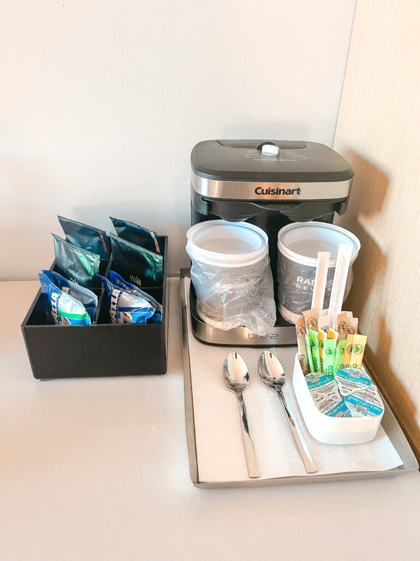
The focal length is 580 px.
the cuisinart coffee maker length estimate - 235 mm
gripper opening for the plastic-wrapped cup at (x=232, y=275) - 91 mm
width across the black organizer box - 157 mm
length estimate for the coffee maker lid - 179 mm
